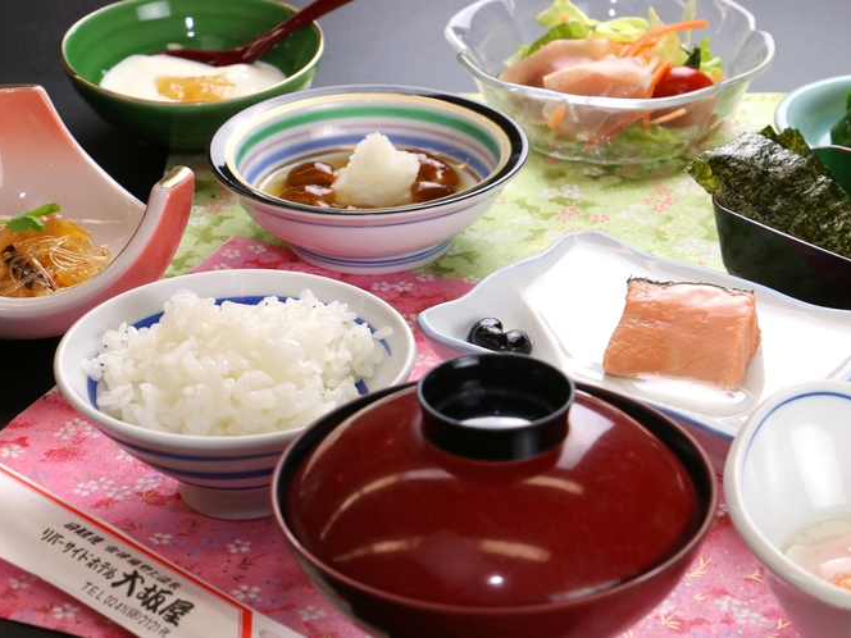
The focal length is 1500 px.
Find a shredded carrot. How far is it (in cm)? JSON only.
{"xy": [658, 33], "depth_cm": 78.7}
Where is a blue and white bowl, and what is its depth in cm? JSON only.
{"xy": [215, 455], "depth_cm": 45.2}
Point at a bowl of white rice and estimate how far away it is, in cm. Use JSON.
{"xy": [228, 373], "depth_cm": 47.6}
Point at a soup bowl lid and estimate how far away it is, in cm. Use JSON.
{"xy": [490, 488], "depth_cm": 39.1}
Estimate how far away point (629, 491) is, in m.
0.40
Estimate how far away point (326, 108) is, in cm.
70.5
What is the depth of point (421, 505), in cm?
39.0
